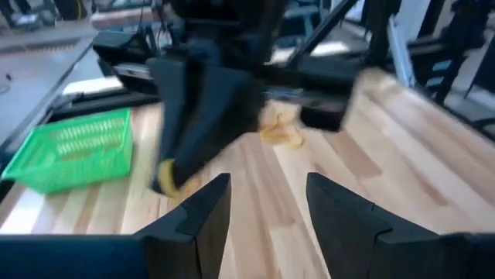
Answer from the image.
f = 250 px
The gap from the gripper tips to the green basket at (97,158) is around 31.6 centimeters.
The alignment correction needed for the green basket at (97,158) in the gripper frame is 21.8 centimeters left and 8.2 centimeters down.
